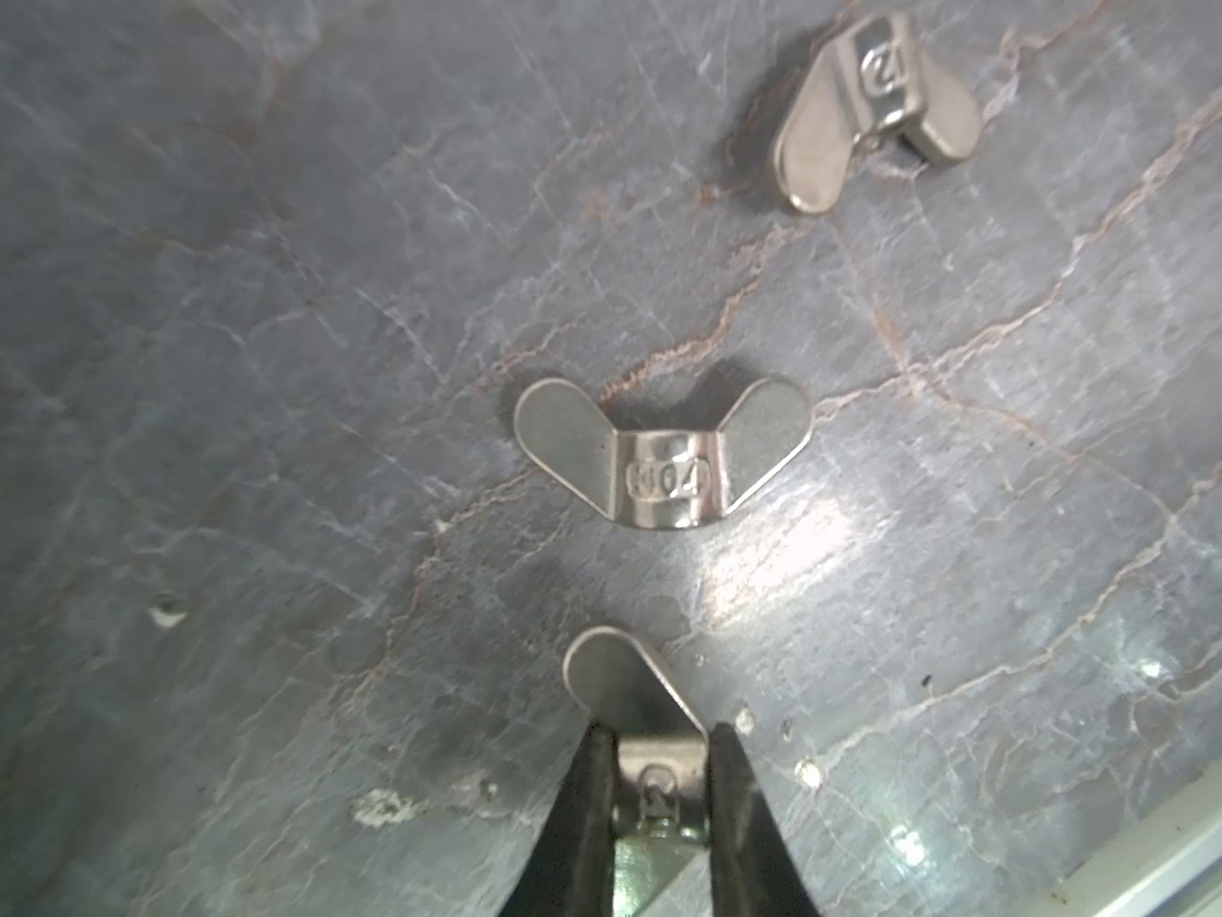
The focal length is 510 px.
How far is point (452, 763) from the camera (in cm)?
10.4
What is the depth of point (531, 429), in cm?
9.5
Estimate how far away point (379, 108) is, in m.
0.09
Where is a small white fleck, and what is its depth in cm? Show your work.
Location: (379, 810)
Opposite edges: (351, 814), (416, 799)
Size in the image = sqrt((416 - 351)**2 + (814 - 799)**2) = 67 px
Actual size ~ 1.3 cm
Depth = focal length * actual size / size in the image = 510 * 1.3 / 67 = 9.9 cm
